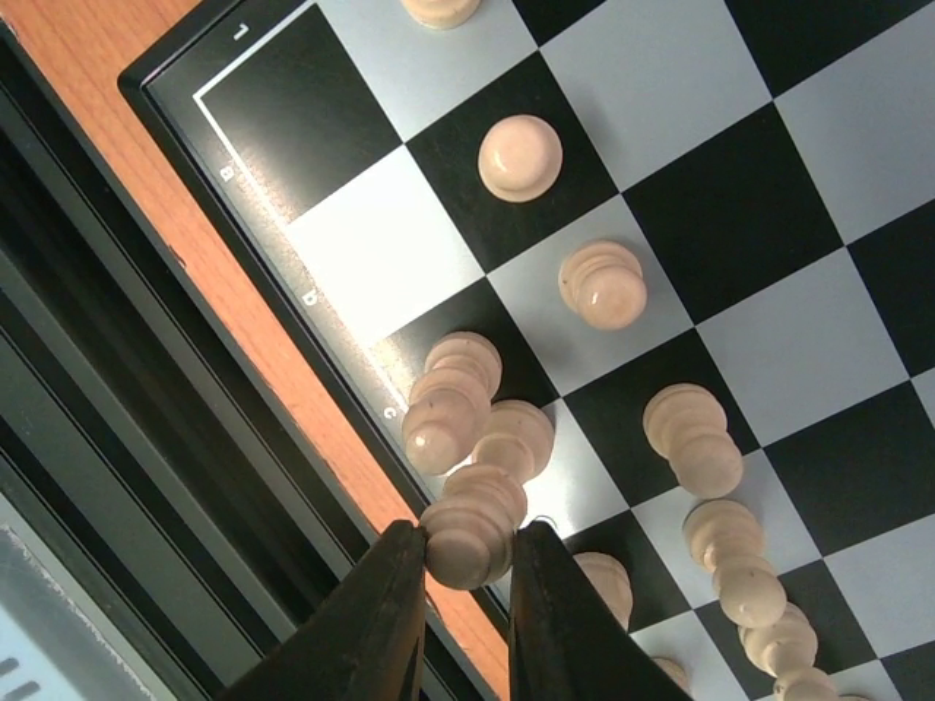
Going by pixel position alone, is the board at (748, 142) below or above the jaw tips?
Above.
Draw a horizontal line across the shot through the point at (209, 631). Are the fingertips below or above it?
Above.
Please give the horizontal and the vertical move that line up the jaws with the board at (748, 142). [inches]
2.0 in to the right; 2.4 in up.
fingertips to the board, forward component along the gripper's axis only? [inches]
1.7 in.
